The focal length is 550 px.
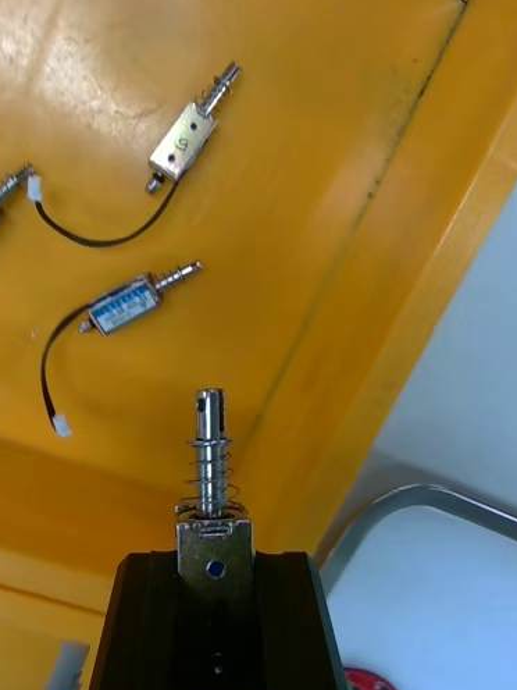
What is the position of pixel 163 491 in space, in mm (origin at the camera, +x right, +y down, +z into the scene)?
(-48, 74, 278)

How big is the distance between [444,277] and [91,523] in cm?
17.5

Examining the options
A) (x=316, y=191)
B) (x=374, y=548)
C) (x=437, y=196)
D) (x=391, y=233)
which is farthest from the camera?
(x=374, y=548)

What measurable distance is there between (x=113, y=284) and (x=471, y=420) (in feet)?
0.65

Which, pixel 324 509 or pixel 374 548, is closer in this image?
pixel 324 509

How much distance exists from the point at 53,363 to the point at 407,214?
168 millimetres

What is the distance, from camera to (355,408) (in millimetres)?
206

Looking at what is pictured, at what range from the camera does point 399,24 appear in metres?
0.23

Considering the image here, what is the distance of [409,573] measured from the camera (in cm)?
32.0

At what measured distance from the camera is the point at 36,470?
0.25 metres

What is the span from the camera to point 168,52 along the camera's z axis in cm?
21.4

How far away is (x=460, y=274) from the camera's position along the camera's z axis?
0.20 m

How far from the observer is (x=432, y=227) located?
197 mm

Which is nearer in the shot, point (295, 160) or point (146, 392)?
point (295, 160)

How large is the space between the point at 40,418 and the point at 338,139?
0.614 ft

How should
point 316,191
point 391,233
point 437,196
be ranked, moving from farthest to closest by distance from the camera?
point 316,191, point 391,233, point 437,196

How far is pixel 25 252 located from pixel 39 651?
21.7cm

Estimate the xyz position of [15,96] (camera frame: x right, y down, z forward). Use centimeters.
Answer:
(-9.8, -10.1, 20.9)

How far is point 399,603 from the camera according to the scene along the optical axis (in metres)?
0.33

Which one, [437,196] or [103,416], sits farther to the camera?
[103,416]

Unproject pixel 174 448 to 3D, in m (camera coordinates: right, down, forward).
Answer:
(-0.042, 0.051, 0.272)

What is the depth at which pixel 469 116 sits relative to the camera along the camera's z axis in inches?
7.91

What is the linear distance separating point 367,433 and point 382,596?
15.9 centimetres
